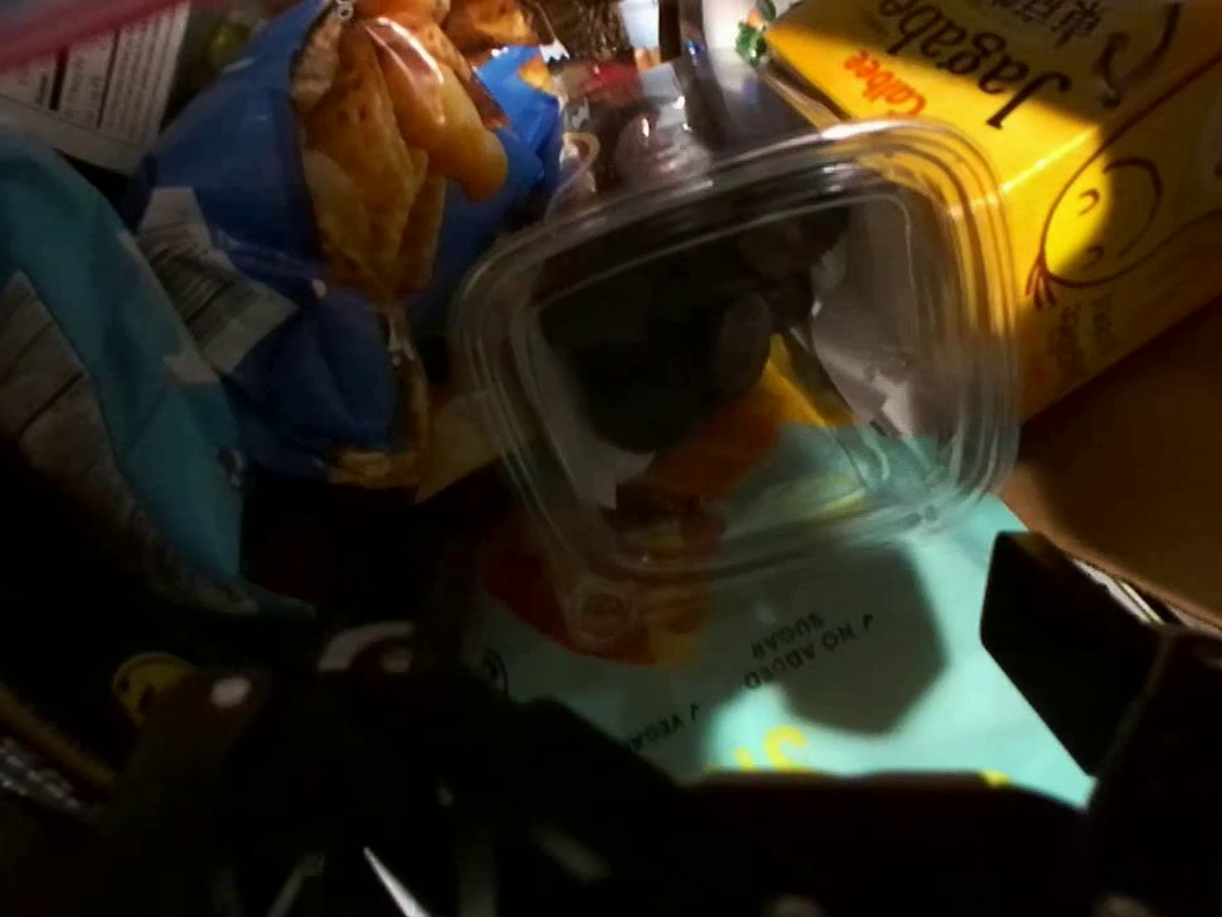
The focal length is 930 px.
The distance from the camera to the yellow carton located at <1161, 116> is 22 centimetres.
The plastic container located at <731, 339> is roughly 13 centimetres across.
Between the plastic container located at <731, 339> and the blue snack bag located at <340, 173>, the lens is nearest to the blue snack bag.
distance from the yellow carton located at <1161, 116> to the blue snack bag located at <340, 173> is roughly 20 centimetres
